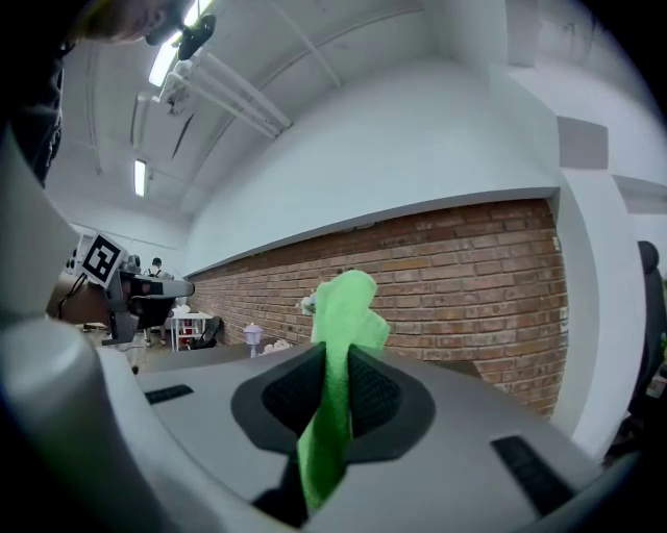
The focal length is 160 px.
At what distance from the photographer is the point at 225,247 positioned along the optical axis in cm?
149.7

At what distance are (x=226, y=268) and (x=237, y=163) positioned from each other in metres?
1.668

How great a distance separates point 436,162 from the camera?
55.0cm

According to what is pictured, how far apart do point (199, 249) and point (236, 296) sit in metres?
1.658

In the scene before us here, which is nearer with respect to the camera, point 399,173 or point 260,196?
point 399,173

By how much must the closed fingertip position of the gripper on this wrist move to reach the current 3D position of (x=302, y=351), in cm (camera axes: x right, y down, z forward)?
(-1.4, -0.2, -1.9)

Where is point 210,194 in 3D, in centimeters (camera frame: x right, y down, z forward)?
(-269.0, -153.8, 262.7)

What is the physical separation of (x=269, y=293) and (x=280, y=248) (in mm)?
362

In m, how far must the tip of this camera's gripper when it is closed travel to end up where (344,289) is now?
0.039

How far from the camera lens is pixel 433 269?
0.630 metres

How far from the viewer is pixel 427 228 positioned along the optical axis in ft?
2.185

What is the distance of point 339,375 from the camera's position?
9.3cm

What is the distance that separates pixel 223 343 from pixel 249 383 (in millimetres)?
2149

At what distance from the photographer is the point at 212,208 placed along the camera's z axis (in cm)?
221.0

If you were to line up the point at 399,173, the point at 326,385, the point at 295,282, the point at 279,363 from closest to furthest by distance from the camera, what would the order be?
the point at 279,363
the point at 326,385
the point at 399,173
the point at 295,282

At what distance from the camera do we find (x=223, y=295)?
1651 mm

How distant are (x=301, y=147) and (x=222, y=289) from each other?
5.900 ft

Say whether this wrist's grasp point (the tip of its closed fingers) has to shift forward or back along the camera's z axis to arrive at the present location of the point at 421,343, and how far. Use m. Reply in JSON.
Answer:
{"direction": "forward", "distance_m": 0.491}

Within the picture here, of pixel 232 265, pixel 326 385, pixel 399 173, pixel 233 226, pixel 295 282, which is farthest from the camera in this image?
pixel 232 265

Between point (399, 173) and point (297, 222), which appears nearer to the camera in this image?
point (399, 173)

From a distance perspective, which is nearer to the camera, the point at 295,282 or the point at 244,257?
the point at 295,282

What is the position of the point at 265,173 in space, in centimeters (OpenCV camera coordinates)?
(-69.7, -90.6, 131.9)

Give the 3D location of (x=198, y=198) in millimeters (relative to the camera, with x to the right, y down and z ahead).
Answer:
(-3149, -1557, 2728)

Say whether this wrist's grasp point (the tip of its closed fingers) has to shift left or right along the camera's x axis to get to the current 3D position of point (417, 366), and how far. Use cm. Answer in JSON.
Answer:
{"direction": "right", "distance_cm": 4.6}

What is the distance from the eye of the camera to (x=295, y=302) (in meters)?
1.008

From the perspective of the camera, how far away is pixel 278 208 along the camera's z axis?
3.480ft

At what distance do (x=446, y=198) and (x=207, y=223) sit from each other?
3120 mm
